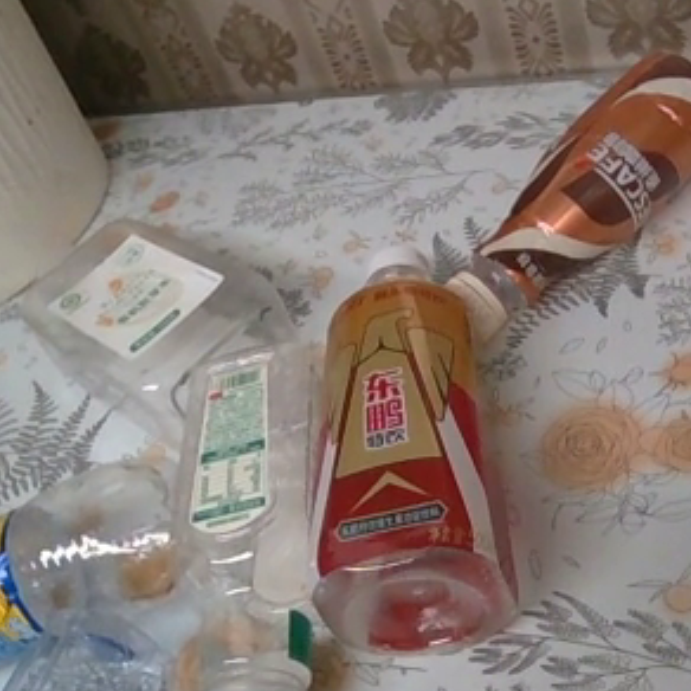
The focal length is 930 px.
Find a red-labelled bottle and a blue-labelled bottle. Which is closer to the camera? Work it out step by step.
Red-labelled bottle: pixel (412, 540), depth: about 29.7 cm
Blue-labelled bottle: pixel (91, 543), depth: about 35.4 cm
Depths: 29.7 < 35.4
Answer: red-labelled bottle
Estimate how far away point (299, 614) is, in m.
0.331
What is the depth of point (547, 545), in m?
0.356
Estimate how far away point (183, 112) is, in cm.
69.0
